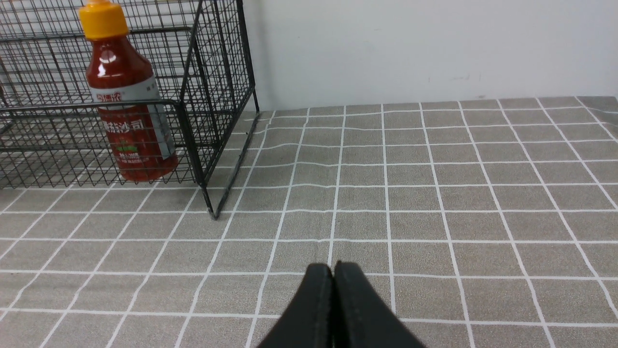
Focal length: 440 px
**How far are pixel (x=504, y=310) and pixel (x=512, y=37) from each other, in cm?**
36.3 centimetres

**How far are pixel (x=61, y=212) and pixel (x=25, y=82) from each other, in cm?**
29.4 centimetres

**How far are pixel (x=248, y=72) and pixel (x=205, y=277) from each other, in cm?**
29.9 centimetres

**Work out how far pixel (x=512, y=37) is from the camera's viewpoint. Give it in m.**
0.533 metres

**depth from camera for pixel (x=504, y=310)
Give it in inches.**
12.2 inches

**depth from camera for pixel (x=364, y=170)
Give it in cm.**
46.7 centimetres

